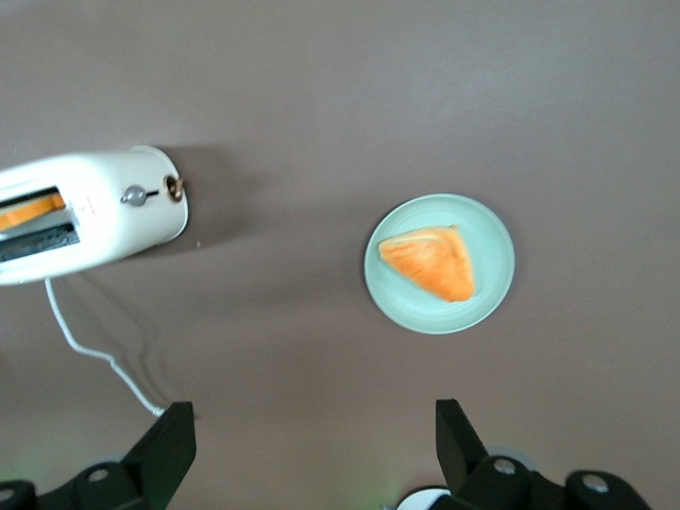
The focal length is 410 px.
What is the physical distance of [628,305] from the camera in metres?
0.565

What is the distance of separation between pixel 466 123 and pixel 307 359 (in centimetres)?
41.5

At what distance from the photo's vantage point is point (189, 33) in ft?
1.767

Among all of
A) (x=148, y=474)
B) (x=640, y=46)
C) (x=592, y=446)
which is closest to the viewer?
(x=148, y=474)

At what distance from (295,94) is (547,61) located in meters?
0.318

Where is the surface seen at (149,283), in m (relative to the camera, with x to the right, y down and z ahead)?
(-0.308, 0.043, 0.642)

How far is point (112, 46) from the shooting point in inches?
21.83

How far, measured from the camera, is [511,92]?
0.512 m

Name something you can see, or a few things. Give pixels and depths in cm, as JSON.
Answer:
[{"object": "button", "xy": [135, 194], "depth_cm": 45.4}]

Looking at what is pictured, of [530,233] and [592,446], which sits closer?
[530,233]

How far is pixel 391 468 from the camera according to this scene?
68.0 centimetres

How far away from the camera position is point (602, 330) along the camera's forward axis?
57.9 cm

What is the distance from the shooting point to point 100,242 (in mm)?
452

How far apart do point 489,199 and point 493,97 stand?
0.130 meters

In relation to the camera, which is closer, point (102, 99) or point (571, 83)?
point (571, 83)

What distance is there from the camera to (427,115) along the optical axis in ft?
1.740

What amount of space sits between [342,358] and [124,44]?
21.41 inches

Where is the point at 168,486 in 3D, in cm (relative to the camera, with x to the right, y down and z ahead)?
(-5.2, 6.8, 11.9)
